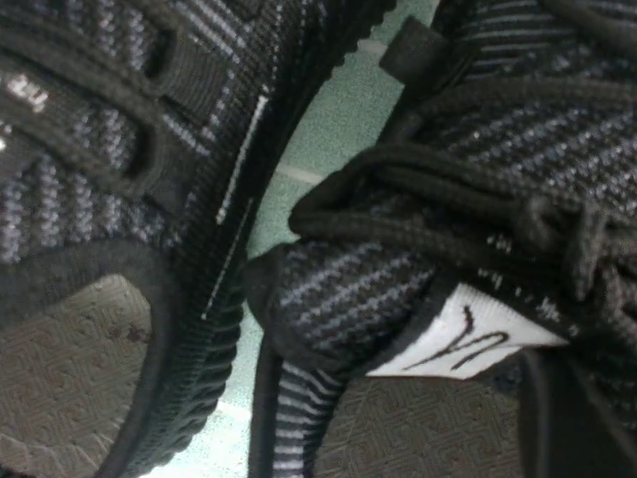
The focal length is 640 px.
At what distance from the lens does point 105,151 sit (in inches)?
3.93

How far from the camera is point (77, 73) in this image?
0.097 m

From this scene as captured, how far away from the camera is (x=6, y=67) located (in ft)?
0.316

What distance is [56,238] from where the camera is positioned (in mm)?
95

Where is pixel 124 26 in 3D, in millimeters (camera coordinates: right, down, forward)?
(-30, -33, 102)

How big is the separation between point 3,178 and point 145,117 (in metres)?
0.022

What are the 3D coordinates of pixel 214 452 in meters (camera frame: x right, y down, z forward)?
(-0.034, 0.070, 0.213)

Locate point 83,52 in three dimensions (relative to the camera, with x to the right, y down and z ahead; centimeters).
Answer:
(-3.5, -2.8, 9.9)

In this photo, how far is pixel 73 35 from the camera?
0.322 feet

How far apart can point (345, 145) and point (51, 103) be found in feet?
0.333

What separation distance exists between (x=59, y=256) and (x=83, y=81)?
0.085 ft

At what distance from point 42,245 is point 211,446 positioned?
0.448 ft

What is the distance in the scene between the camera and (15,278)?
3.60 inches

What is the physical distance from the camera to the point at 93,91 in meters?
0.098

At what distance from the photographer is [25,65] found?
9.7 centimetres

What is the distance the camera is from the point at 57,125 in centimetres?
9.6
